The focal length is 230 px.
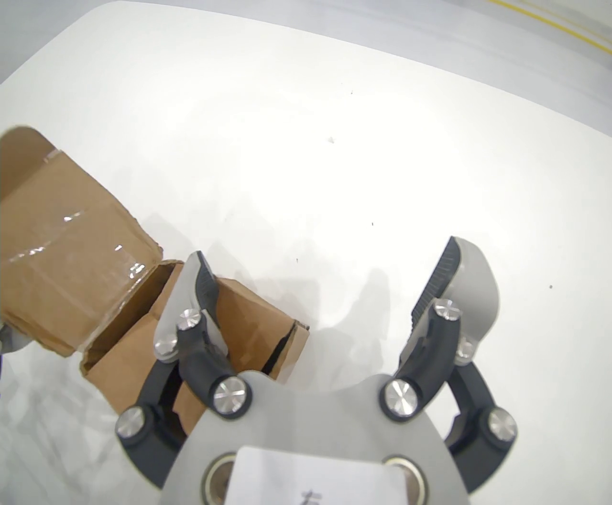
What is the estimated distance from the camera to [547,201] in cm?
22.2

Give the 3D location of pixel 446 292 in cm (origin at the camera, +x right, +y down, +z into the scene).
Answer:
(4.8, 1.8, 8.3)

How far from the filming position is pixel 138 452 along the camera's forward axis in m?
0.052

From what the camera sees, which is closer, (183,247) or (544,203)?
(183,247)

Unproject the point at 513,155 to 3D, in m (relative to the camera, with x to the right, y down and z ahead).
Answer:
(0.214, -0.093, 0.241)

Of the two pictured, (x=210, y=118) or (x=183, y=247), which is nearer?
(x=183, y=247)

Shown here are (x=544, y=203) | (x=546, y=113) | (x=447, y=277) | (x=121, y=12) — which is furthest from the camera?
(x=121, y=12)

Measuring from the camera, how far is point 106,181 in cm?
21.5

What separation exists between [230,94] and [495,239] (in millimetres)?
316

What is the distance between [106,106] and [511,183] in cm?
45.6

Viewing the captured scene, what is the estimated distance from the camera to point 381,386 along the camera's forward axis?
6.0 cm

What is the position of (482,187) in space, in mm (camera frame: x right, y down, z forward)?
(166, -54, 225)

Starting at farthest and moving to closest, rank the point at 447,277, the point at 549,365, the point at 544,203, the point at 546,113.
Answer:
the point at 546,113
the point at 544,203
the point at 549,365
the point at 447,277

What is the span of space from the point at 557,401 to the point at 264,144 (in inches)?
13.01

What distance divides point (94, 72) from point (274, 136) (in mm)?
279

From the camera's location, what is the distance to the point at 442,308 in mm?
80

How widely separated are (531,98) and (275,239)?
364mm

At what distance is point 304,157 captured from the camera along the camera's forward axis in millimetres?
232

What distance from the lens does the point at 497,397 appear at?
0.527 feet

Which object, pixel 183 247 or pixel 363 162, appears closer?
pixel 183 247

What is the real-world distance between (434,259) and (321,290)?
0.329 ft

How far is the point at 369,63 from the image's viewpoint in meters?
0.288

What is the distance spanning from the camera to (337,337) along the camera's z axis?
173mm
